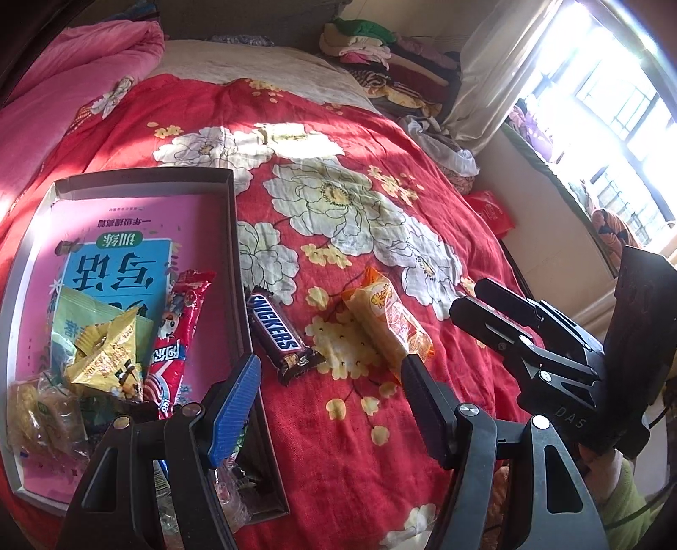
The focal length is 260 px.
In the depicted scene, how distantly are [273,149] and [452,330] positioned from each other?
329 millimetres

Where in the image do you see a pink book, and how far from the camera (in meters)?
(127, 237), 0.183 meters

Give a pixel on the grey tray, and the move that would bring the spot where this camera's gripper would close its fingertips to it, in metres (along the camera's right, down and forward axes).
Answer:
(205, 243), offset (-0.116, -0.077, 0.084)

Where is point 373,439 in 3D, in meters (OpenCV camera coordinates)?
(0.032, 0.120, 0.184)

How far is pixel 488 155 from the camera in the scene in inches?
52.51

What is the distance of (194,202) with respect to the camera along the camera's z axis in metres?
0.23

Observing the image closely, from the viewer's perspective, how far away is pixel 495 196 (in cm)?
137.5

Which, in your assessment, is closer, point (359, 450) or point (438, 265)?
point (359, 450)

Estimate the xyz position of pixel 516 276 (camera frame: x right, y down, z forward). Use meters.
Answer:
(1.138, -0.081, 1.331)

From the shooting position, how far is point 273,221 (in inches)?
10.31

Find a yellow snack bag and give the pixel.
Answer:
(108,356)

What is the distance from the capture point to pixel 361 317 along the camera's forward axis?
218 mm

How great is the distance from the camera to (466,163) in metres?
1.15

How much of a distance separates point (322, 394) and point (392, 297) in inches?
4.04

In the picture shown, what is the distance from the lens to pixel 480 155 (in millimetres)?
1378

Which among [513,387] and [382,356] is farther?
[513,387]

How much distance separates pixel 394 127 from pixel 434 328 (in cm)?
52.1

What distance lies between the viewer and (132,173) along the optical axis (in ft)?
0.62

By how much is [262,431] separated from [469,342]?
23.9 cm

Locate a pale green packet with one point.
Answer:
[83,309]

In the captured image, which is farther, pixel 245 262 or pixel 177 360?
pixel 245 262

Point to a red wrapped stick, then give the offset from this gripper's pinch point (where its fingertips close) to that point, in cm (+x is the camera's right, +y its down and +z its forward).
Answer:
[180, 334], offset (-9.9, -0.6, 1.7)
